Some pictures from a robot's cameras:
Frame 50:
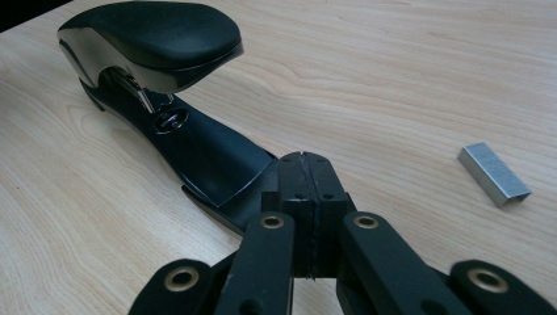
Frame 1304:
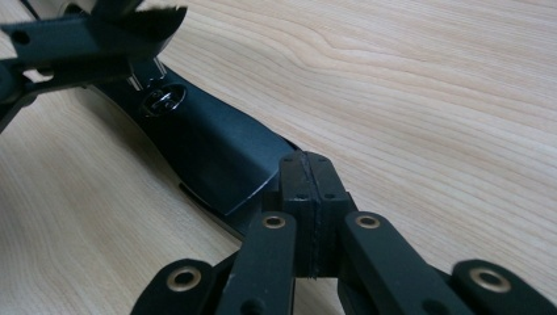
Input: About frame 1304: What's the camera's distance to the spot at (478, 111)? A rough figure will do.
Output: around 15 cm
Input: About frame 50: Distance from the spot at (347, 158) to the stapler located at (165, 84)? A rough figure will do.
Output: around 12 cm
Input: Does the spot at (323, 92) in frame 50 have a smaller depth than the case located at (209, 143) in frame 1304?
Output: no
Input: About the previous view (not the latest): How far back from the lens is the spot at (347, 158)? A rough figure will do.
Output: around 18 cm
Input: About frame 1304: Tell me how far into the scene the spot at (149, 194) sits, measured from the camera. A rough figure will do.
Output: around 14 cm
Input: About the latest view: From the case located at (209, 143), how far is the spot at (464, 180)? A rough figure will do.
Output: around 12 cm
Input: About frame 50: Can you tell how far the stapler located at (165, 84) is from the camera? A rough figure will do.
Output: around 10 cm
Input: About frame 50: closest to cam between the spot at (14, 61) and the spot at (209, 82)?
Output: the spot at (209, 82)
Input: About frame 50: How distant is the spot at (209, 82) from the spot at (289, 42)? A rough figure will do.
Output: around 9 cm
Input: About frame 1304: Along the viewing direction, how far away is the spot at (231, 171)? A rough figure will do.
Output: around 13 cm
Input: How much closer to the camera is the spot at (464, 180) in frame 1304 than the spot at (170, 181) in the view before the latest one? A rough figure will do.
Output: 6 cm
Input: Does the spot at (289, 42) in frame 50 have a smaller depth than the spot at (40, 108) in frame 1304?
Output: no
